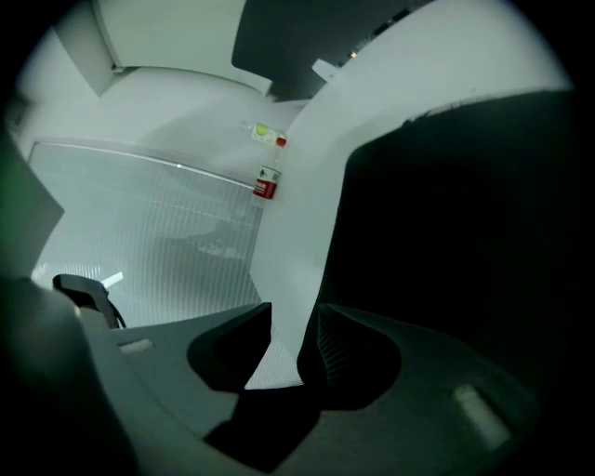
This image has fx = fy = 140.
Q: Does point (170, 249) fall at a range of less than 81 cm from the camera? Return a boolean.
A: True
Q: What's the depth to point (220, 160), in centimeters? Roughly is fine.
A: 46 cm
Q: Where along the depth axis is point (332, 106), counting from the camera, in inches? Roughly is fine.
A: 9 in
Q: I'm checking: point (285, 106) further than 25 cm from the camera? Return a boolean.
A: True
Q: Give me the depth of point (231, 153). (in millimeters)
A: 473 mm
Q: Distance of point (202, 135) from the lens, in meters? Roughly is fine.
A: 0.41 m
